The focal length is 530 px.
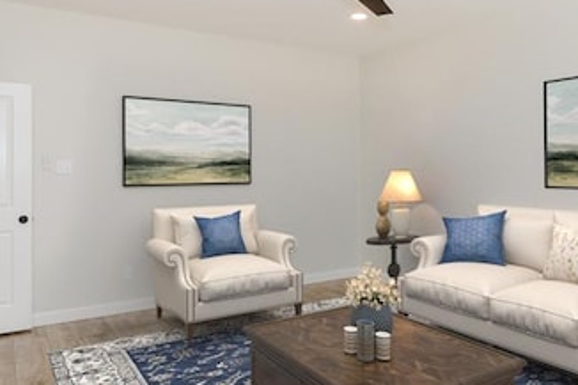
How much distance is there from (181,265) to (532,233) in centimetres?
265

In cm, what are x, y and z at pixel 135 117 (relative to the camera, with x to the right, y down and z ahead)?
(-136, -68, 500)

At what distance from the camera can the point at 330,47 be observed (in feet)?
18.8

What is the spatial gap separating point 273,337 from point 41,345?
91.3 inches

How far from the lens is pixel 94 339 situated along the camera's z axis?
4215 mm

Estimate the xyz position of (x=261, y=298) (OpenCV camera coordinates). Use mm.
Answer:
(-196, 839, 4224)

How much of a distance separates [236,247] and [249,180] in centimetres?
107

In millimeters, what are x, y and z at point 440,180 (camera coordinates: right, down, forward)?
(1512, -123, 5054)

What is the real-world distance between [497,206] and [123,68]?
140 inches

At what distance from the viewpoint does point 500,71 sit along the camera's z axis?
14.3 feet

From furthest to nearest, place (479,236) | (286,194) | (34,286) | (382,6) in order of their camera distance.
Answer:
(286,194)
(34,286)
(479,236)
(382,6)

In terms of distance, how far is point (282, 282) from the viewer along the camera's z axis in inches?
168

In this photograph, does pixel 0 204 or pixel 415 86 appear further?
pixel 415 86

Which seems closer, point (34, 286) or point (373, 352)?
point (373, 352)

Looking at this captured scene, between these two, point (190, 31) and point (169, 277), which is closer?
point (169, 277)

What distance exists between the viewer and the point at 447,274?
145 inches

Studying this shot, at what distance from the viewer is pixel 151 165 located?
200 inches

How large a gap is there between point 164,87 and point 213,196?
1132mm

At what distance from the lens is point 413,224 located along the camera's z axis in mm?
5412

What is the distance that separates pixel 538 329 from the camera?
2909mm

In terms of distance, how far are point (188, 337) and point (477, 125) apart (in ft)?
9.96

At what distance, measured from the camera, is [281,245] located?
4.54m

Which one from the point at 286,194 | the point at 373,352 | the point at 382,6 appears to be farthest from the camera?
the point at 286,194
